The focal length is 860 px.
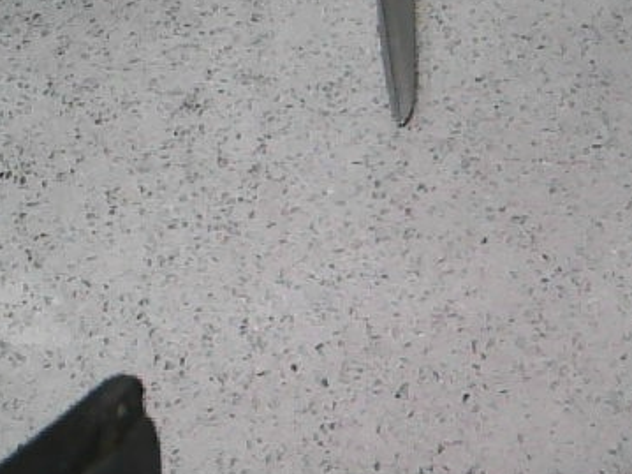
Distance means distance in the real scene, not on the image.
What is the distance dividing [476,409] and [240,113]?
13.0 cm

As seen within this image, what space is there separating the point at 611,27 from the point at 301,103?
12.6cm

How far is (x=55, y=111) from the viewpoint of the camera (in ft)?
1.007

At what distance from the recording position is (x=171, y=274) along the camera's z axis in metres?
0.276

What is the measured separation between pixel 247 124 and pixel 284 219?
4.1cm

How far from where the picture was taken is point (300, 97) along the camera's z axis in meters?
0.310

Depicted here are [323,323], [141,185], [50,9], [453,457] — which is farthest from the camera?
[50,9]

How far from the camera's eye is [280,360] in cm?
26.2

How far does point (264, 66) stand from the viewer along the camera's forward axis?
0.317 meters

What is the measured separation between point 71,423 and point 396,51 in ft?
0.780

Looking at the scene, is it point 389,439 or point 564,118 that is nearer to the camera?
point 389,439

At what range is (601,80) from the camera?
313mm

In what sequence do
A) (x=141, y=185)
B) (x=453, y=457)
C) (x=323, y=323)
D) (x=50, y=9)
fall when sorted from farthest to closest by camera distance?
(x=50, y=9)
(x=141, y=185)
(x=323, y=323)
(x=453, y=457)

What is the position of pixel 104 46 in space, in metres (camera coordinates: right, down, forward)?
(-0.076, -0.069, 0.322)

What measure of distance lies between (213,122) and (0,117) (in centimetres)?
7.1

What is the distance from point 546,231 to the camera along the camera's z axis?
282 mm

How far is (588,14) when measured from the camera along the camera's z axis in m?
0.330

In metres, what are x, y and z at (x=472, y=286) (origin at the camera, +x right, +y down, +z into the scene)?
(0.050, 0.016, 0.273)

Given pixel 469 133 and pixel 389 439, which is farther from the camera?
pixel 469 133

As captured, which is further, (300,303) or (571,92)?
(571,92)

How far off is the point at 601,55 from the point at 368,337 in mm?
146

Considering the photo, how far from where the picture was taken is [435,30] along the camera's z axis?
12.84 inches

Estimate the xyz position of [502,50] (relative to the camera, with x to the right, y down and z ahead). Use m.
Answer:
(0.071, -0.071, 0.321)
